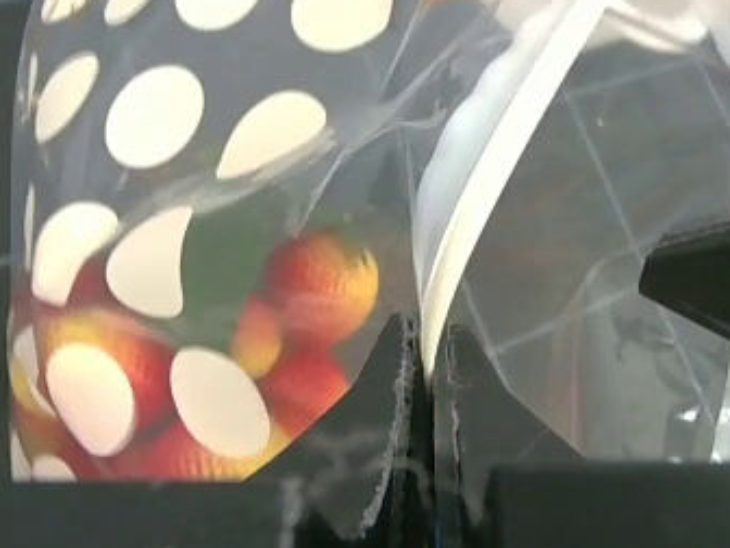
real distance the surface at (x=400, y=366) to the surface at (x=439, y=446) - 1.1 inches
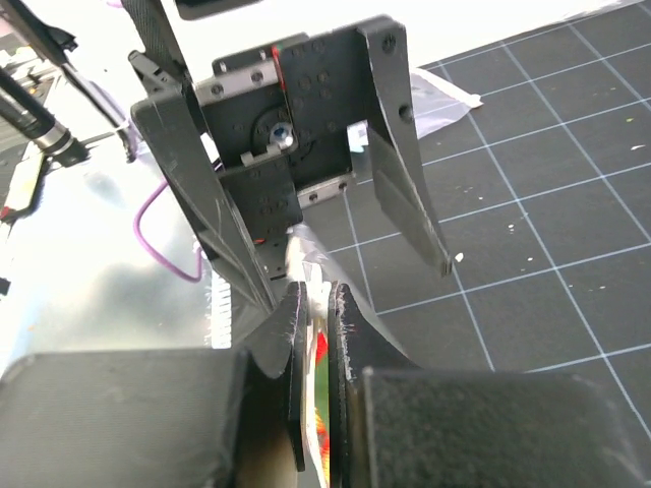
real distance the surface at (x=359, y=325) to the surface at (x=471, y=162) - 20.4 inches
